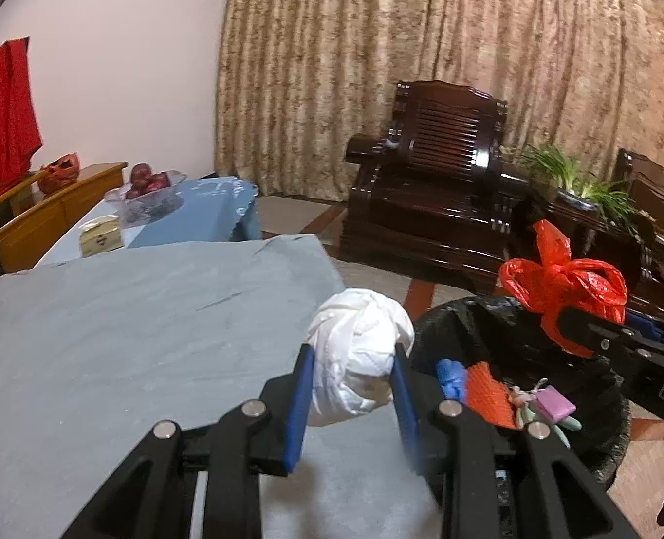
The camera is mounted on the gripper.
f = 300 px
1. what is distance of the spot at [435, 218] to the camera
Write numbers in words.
One hundred twenty-seven centimetres
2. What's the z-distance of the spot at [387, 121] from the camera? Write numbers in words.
One hundred eighty-seven centimetres
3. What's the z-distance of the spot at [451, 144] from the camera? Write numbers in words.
One hundred sixty-two centimetres
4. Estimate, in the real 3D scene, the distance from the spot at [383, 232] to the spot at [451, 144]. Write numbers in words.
Seventy-nine centimetres
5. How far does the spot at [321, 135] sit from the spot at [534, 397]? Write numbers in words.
Two hundred nineteen centimetres
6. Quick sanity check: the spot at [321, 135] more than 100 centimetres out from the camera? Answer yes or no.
Yes
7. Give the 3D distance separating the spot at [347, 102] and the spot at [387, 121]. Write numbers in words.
Thirty-four centimetres
